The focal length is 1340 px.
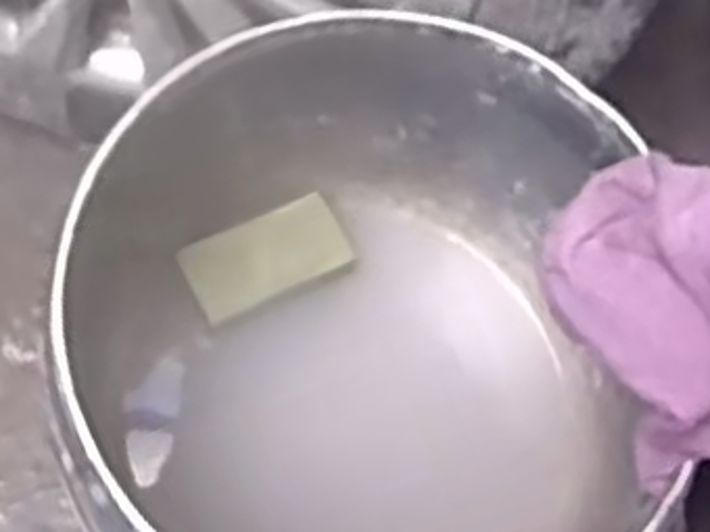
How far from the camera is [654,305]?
0.537 m

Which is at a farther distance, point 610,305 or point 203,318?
point 203,318

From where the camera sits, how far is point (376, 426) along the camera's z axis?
2.469 ft

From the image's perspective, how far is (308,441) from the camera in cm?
74.7

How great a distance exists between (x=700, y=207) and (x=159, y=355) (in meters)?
0.339

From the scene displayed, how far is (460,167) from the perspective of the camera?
749mm

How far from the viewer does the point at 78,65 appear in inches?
35.80

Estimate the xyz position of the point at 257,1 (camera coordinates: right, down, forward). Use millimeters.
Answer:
(-56, -152, 783)

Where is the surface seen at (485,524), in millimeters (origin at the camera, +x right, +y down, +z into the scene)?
(72, 142, 727)

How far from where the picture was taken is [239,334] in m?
0.768

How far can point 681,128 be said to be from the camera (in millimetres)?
1047

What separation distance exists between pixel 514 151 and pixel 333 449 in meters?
0.193

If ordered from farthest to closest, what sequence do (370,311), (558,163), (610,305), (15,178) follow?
(15,178) > (370,311) > (558,163) > (610,305)

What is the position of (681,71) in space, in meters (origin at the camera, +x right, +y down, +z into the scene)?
(0.250, -0.148, 1.033)

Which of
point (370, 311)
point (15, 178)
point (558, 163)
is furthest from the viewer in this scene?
point (15, 178)

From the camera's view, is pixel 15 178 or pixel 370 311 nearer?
pixel 370 311

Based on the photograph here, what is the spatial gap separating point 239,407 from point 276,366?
0.033 m

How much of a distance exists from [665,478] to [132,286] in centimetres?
31.7

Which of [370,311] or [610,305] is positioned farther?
[370,311]

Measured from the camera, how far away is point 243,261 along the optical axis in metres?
0.771

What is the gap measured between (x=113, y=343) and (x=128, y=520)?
0.196 m

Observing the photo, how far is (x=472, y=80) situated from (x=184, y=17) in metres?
0.226

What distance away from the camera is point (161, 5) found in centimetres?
82.2
